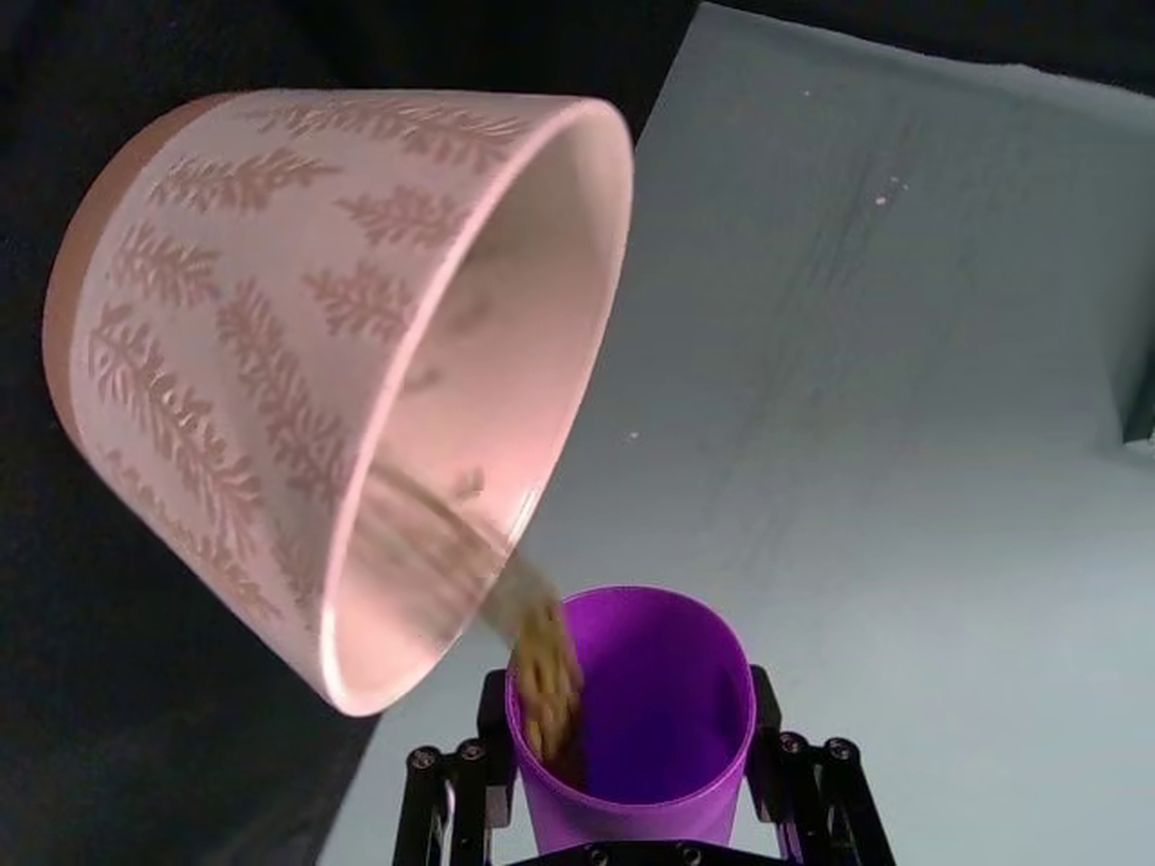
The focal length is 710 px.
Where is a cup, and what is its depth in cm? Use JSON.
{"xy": [311, 287], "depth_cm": 10.4}
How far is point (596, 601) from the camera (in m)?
0.16
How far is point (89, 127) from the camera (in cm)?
12.1
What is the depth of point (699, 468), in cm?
71.0
